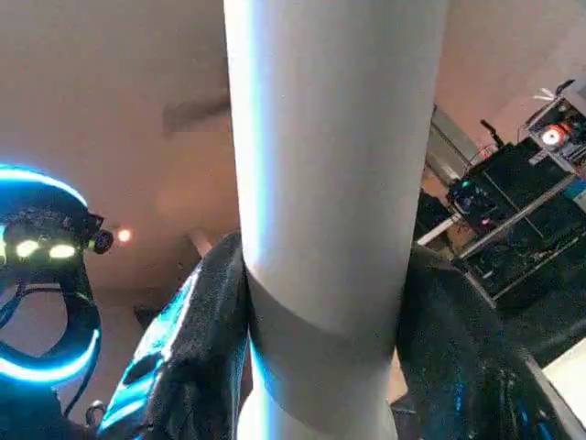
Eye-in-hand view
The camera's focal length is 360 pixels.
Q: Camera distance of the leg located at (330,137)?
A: I'd estimate 2.0 in.
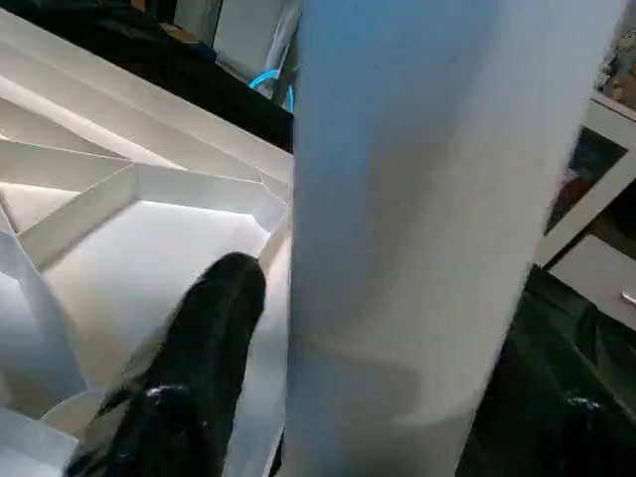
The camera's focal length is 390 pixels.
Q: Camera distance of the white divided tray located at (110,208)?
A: I'd estimate 10.3 in.
